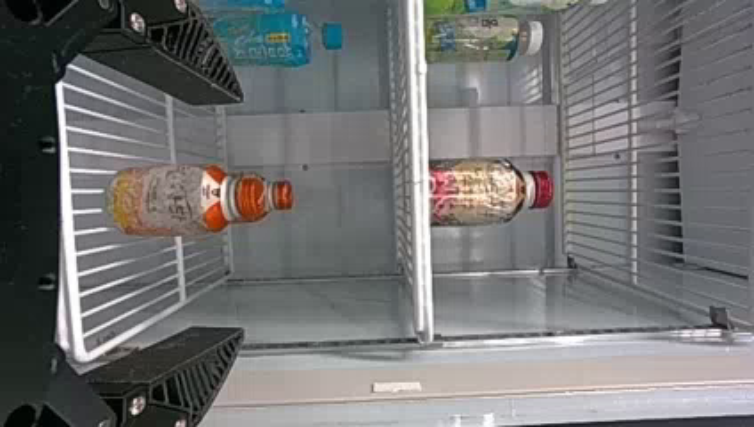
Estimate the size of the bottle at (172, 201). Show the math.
Physical size ≈ 19.8 cm
Endpoints: (107, 201), (292, 201)
Size in the image = 292 − 107 = 185 px
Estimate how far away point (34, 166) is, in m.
0.084
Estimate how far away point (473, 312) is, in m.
0.442
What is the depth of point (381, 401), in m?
0.265
